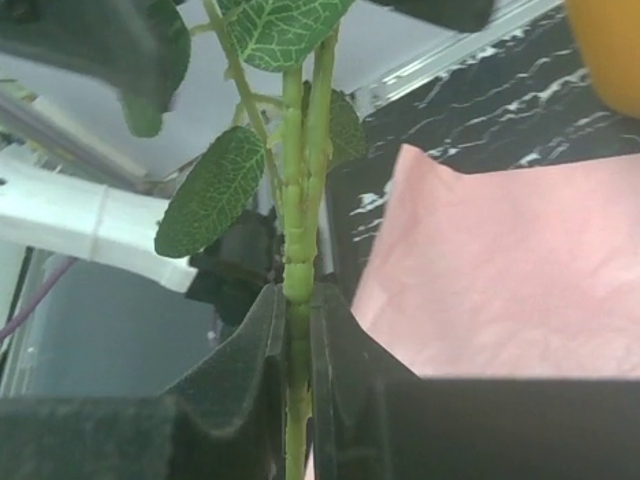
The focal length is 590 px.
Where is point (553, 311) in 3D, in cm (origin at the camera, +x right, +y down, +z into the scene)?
(17.1, 5.2, 43.9)

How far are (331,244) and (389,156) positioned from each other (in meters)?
0.110

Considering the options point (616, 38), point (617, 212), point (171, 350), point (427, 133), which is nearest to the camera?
point (616, 38)

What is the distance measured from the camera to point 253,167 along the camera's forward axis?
153 millimetres

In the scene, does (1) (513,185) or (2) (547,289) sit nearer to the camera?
(2) (547,289)

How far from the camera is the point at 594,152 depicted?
48.4 cm

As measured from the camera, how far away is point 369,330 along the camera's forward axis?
0.487 meters

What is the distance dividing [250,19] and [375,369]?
0.220 ft

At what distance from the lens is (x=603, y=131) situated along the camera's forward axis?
487mm

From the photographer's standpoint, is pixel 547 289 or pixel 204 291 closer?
pixel 547 289

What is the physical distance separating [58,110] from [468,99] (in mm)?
523

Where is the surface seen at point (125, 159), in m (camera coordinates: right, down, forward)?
(-0.281, -0.117, 0.845)

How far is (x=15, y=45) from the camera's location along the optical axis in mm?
140

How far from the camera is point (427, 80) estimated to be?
0.642 m

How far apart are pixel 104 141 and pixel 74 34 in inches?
28.92

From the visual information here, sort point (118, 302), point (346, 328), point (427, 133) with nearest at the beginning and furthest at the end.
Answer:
1. point (346, 328)
2. point (427, 133)
3. point (118, 302)

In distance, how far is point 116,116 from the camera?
0.780 metres

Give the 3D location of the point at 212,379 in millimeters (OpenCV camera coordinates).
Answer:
(-15, 20, 85)

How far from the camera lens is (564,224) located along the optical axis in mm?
468

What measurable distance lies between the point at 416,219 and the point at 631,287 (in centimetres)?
17.5

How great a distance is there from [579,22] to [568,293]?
0.640ft

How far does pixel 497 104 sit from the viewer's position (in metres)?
0.566
